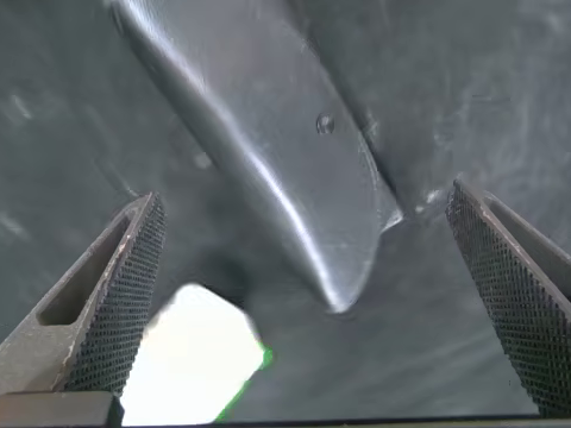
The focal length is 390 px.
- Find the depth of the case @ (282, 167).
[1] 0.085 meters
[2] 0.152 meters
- 2
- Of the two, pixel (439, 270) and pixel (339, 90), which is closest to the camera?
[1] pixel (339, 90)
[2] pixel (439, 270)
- 1
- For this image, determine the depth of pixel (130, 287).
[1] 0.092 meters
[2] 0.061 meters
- 1
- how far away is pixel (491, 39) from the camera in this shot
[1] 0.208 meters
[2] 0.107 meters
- 1
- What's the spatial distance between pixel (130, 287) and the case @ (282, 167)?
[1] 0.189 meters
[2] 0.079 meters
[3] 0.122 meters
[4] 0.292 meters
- 2
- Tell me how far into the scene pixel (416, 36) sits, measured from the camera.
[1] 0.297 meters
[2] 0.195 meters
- 2
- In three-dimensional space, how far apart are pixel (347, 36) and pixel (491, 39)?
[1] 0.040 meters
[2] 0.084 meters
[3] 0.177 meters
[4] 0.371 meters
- 2
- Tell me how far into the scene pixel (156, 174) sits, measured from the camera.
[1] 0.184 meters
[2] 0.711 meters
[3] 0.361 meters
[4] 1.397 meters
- 1
